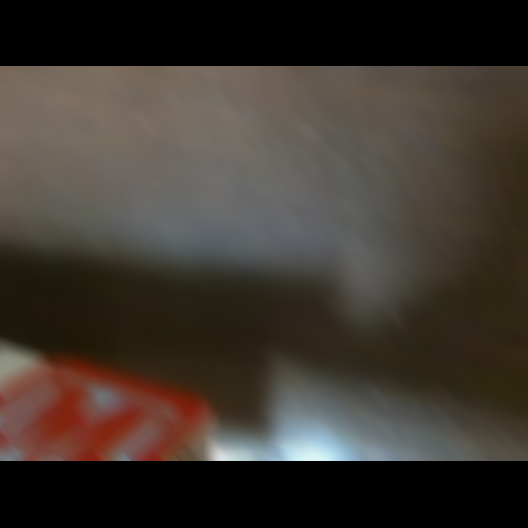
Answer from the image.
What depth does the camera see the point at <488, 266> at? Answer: 11.2 cm.
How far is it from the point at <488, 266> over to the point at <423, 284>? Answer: Around 1.1 cm.
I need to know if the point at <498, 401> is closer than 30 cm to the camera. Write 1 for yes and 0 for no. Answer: 1
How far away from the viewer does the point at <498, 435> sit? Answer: The camera is 11.3 cm from the point at <498, 435>.
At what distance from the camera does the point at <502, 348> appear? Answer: The camera is 11.2 cm from the point at <502, 348>.
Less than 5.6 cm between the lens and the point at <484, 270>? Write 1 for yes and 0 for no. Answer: 0
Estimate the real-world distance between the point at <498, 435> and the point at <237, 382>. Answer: About 4.6 cm.
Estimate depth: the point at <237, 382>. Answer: 12.4 cm.
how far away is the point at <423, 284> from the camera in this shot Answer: Looks like 11.5 cm.
